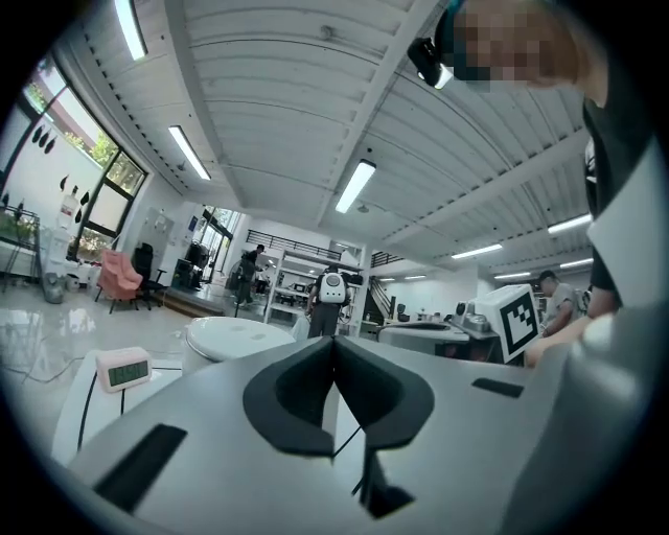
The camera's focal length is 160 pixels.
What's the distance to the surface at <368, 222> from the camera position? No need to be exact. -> approximately 3.5 m
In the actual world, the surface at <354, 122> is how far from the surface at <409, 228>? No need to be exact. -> approximately 2.5 m
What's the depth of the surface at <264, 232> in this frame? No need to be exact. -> approximately 5.0 m
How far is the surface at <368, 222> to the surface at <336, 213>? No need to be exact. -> approximately 0.8 m
